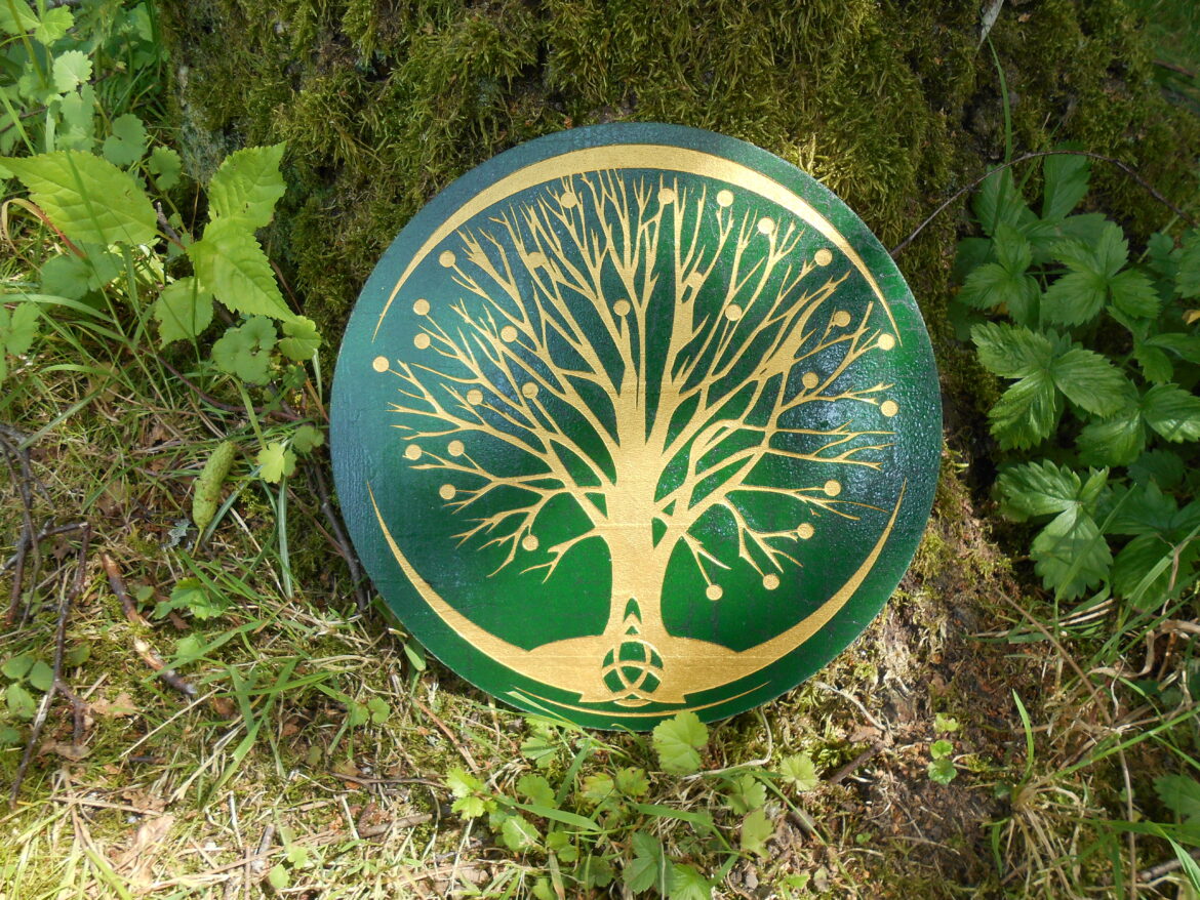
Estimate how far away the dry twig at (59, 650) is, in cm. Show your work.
Endpoints: (89, 527), (13, 809)
True span ≈ 14.4 cm
Span in the image = √((89 - 13)² + (809 - 527)²) = 292 px
Focal length ≈ 900 px
Distance from the camera = focal length · true span / span in the image = 900 · 14.4 / 292 = 44.4 cm
